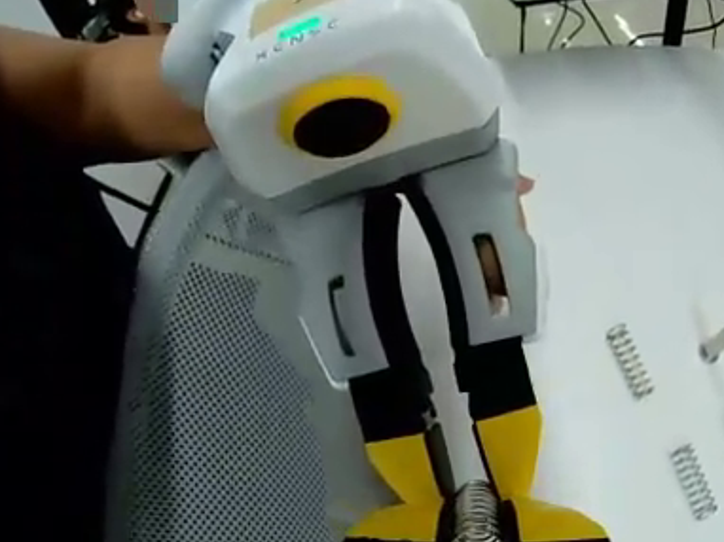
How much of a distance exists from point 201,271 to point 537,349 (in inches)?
8.98

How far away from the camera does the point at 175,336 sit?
214 millimetres

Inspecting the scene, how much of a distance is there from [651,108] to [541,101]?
12.6 cm

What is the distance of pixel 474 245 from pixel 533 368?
16.5cm

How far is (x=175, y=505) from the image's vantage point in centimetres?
17.2

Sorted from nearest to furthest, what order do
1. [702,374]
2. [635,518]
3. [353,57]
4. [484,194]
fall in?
1. [353,57]
2. [484,194]
3. [635,518]
4. [702,374]

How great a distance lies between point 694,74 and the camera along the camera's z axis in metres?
0.344

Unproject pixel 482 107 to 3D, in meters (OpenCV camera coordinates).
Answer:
(0.027, -0.042, 0.092)

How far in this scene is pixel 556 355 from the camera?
0.245 metres

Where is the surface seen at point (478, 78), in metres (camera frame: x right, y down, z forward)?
(0.024, -0.046, 0.085)

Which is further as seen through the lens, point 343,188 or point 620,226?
point 620,226

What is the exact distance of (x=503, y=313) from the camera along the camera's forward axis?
0.120 metres

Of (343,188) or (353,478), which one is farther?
(353,478)

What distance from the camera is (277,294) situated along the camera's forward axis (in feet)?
0.981

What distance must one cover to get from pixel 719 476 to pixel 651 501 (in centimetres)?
5.2

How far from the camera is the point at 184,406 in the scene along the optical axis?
20.3 cm

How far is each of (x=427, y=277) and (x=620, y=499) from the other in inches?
8.55

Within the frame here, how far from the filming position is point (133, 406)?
180 millimetres

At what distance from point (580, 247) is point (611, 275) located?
0.034 m

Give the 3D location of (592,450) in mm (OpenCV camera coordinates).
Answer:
(140, 111, 202)

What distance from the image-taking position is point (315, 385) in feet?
0.988

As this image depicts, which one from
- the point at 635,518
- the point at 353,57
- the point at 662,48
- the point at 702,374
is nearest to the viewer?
the point at 353,57

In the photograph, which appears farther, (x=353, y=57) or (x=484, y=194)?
(x=484, y=194)
